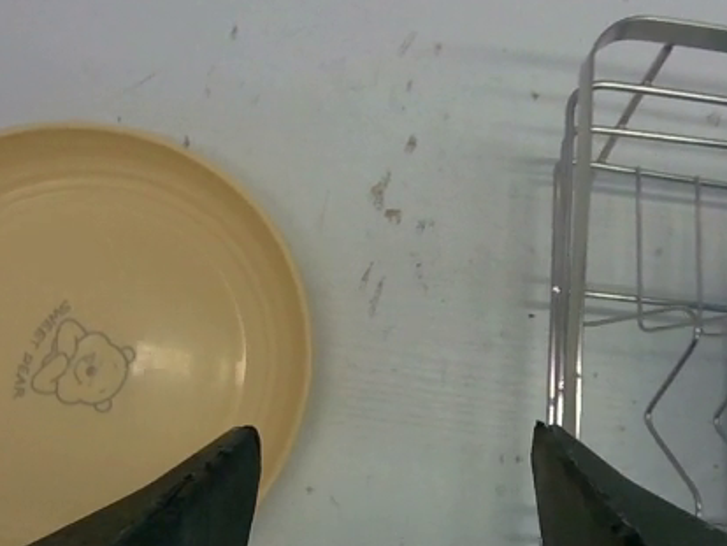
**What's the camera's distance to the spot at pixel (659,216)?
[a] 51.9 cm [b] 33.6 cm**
b

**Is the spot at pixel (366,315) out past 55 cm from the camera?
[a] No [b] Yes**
a

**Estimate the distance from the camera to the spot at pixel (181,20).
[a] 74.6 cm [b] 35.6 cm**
b

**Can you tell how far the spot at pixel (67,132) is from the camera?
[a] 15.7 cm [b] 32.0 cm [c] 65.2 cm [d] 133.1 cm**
b

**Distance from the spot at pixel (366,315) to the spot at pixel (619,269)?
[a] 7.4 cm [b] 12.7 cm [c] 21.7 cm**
b

